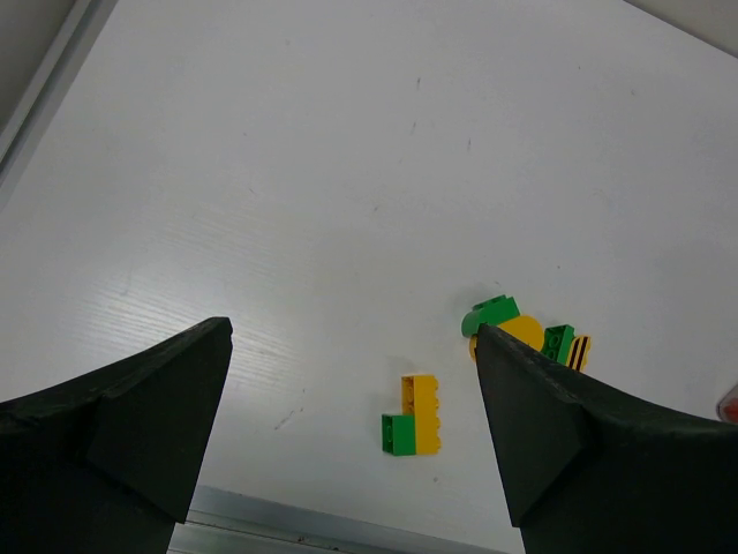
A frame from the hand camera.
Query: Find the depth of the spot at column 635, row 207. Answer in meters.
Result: 0.524 metres
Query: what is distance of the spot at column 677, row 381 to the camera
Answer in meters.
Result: 0.485 metres
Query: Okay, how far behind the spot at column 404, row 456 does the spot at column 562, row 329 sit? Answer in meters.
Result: 0.078 metres
